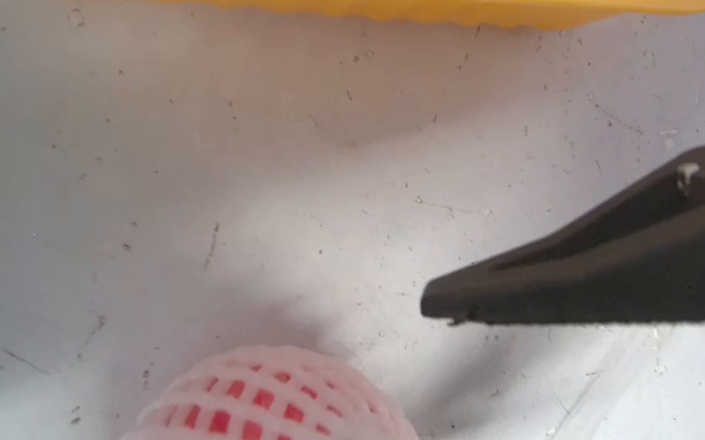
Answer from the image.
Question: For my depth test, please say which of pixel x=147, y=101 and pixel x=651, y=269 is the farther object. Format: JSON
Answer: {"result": "pixel x=147, y=101"}

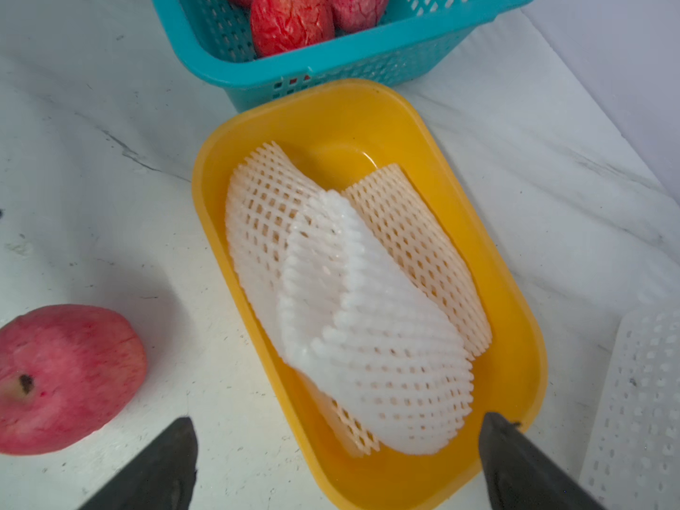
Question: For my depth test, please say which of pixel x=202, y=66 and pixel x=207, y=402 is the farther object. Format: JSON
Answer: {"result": "pixel x=207, y=402"}

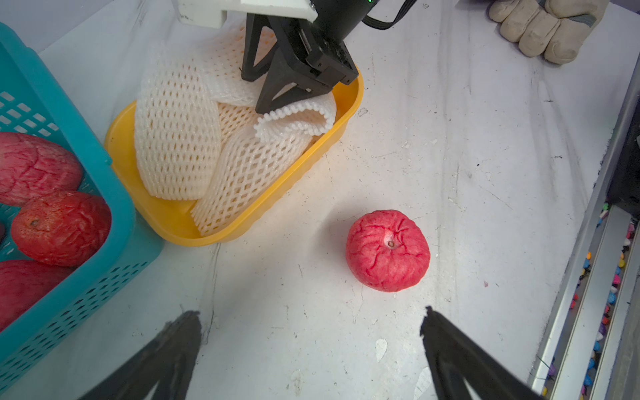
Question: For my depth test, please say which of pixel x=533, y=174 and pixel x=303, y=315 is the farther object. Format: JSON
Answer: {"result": "pixel x=533, y=174"}

